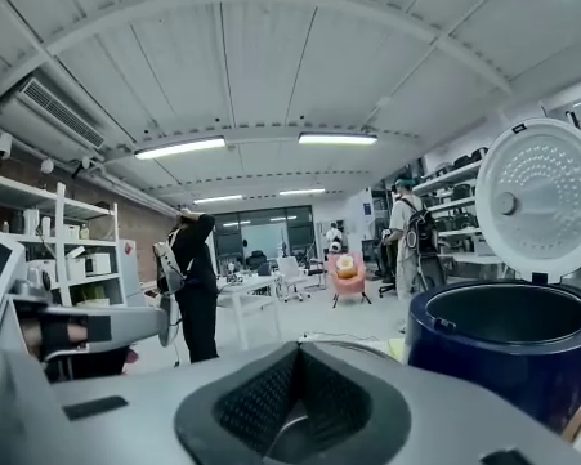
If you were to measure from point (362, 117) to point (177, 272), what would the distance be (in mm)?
3083

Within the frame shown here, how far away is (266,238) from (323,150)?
2665 mm

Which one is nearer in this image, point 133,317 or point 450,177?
point 133,317

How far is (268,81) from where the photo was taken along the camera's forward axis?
6.144 feet

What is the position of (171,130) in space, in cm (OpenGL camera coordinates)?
(-166.1, 144.3, -237.1)

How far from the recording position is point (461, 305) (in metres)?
0.256

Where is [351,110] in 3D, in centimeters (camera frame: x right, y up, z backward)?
(82.4, 173.1, -243.4)

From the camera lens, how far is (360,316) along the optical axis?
2431 mm

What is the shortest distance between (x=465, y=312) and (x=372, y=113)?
266.0 cm

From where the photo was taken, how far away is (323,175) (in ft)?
15.922

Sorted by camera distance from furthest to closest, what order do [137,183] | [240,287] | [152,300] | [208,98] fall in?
[137,183], [152,300], [208,98], [240,287]

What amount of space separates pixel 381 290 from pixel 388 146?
2.809 metres

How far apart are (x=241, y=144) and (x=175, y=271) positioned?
7.924 feet

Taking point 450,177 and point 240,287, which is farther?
point 450,177

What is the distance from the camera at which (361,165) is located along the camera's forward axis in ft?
14.344

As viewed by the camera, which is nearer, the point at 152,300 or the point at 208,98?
the point at 208,98

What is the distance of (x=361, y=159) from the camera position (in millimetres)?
4038

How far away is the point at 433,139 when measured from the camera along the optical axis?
9.259 feet

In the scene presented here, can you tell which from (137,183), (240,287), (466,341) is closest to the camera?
(466,341)

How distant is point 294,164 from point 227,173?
1454 mm

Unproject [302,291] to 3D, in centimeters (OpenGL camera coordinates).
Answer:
(24.8, -129.5, -411.0)

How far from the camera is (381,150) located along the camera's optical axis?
11.885 feet

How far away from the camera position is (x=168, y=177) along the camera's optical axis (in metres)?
3.700
